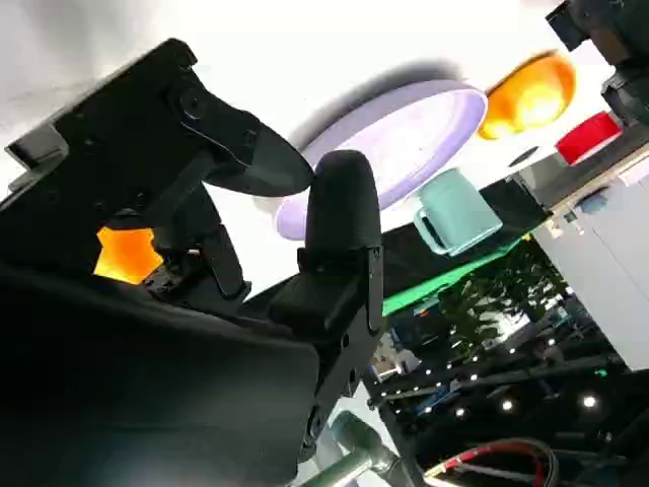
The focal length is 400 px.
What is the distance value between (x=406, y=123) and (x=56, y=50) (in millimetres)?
241

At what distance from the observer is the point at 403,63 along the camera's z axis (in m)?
0.238

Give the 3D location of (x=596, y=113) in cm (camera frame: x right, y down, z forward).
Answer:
(46.3, -22.9, 67.0)

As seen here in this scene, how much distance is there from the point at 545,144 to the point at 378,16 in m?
0.619

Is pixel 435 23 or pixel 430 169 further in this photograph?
pixel 430 169

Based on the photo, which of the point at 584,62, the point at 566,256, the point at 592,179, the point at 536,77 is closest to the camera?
the point at 536,77

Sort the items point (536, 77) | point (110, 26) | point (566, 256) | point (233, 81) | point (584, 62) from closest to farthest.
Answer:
point (110, 26), point (233, 81), point (536, 77), point (584, 62), point (566, 256)

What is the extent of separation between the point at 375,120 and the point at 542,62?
0.668ft

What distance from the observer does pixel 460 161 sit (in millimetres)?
517

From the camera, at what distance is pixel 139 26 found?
134 millimetres

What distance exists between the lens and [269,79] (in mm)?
191

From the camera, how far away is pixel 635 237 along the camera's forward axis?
2195 mm

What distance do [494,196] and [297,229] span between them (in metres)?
0.886

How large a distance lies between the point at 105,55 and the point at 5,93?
0.114 feet

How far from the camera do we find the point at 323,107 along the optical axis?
0.237m

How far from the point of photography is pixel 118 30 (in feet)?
0.430

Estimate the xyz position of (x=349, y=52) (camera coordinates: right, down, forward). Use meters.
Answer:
(0.013, -0.101, 0.204)

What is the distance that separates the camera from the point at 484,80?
12.91 inches

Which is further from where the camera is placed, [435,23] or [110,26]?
[435,23]

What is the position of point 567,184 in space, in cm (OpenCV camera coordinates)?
(124.9, -32.6, 203.0)

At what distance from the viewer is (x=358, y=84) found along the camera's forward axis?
23.4cm

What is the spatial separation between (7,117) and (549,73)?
14.67 inches

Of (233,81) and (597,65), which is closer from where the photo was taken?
(233,81)
